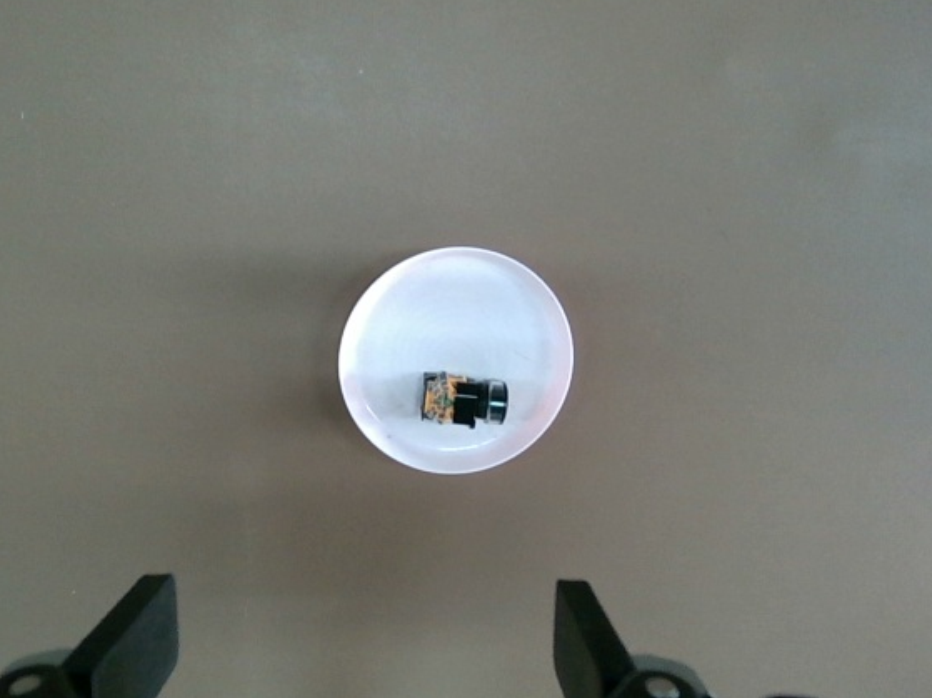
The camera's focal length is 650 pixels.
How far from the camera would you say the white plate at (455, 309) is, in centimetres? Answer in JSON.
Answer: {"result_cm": 50.8}
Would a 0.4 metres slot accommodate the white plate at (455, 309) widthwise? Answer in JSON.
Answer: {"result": true}
